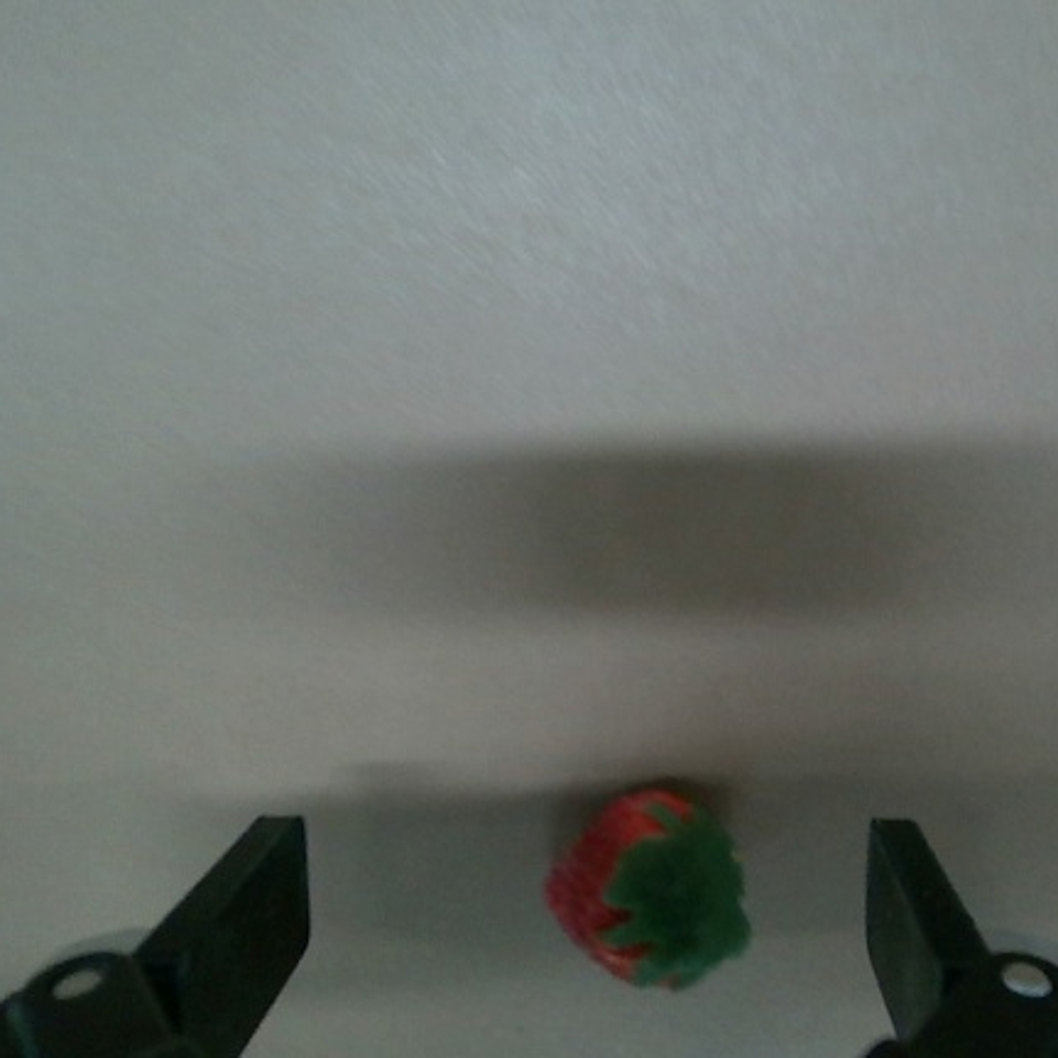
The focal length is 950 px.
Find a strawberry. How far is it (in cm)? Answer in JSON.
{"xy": [645, 892], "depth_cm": 15.7}
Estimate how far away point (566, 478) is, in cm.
16.4
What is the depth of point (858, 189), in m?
0.155
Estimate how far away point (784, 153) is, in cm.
15.5
